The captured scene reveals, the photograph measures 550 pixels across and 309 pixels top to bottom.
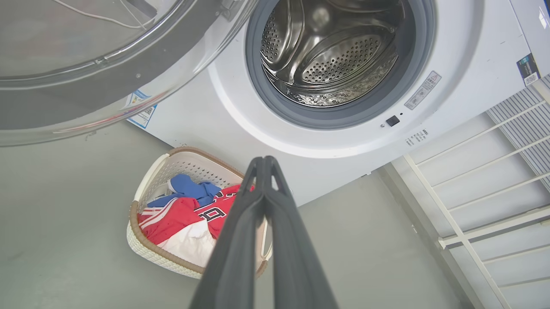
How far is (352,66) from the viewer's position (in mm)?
723

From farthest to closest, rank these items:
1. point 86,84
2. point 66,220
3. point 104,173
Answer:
point 104,173 → point 66,220 → point 86,84

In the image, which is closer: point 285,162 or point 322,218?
point 285,162

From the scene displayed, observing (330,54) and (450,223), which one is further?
(450,223)

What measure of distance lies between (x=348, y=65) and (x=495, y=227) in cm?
203.3

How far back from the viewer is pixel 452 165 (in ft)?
5.489

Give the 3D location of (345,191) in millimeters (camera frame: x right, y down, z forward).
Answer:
(407, 234, 1168)

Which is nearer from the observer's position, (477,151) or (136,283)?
(136,283)

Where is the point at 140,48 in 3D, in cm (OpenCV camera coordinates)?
(-15.9, -12.2, 25.0)

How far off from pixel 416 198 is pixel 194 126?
6.807 feet

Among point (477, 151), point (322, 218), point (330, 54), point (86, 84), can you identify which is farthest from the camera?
point (477, 151)

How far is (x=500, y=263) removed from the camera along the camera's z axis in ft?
5.376

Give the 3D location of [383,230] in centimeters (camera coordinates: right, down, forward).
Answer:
(65.4, 47.6, 121.9)

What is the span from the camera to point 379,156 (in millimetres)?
528

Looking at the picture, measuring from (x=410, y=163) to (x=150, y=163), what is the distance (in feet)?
6.384

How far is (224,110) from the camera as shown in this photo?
0.492 m

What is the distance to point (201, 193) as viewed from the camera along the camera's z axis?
51.4cm

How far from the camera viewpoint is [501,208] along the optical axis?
1614mm

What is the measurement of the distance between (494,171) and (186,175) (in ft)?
7.319

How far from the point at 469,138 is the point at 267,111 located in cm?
183.9

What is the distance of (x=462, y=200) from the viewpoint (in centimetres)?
174.7

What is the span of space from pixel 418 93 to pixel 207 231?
0.528 meters

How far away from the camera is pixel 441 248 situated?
68.66 inches
